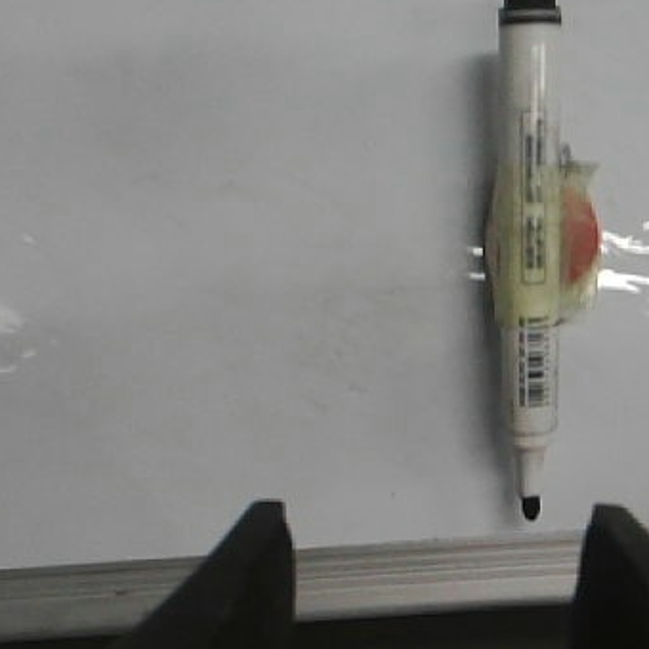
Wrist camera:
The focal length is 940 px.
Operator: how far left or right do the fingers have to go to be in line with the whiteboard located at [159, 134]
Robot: From here, 71 millimetres left.
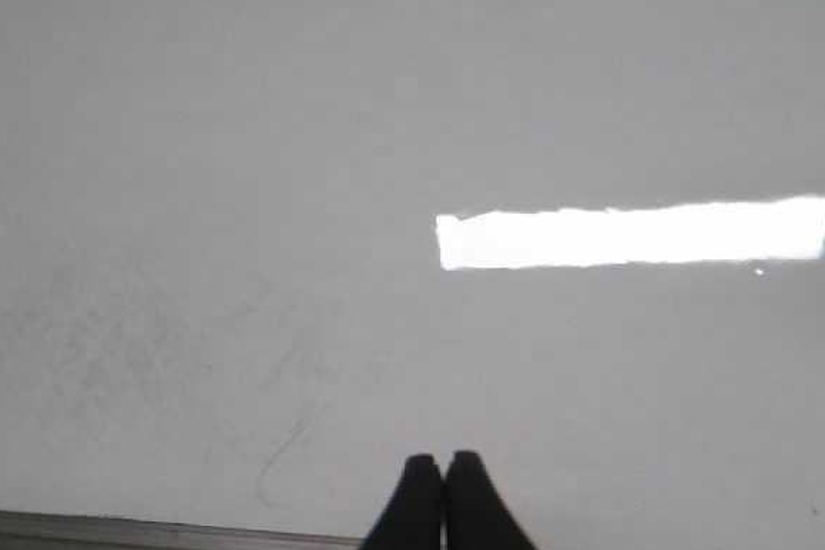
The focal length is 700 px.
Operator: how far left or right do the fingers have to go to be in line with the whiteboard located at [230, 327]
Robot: From here, 98 millimetres left.
